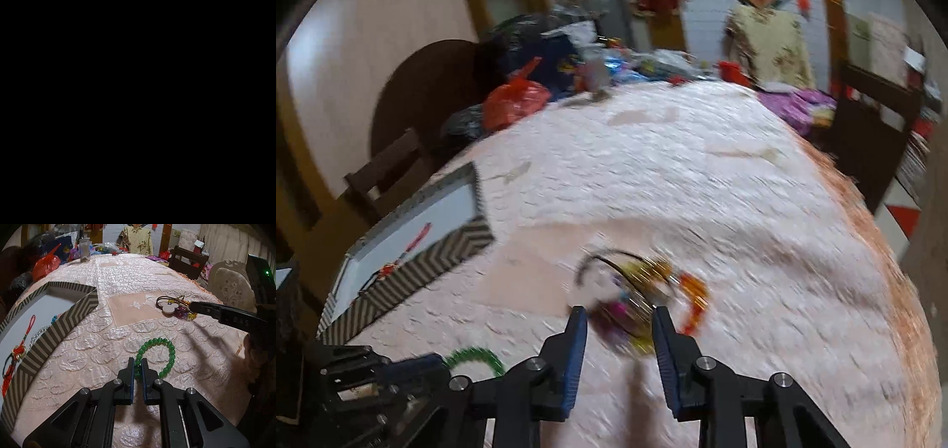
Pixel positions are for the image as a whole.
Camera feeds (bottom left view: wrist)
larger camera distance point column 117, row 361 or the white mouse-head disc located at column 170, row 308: The white mouse-head disc located at column 170, row 308
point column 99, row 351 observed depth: 135 millimeters
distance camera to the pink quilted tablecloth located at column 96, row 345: 141 millimeters
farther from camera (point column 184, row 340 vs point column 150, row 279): Point column 150, row 279
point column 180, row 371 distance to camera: 125 millimeters
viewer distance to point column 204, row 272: 1967 millimeters
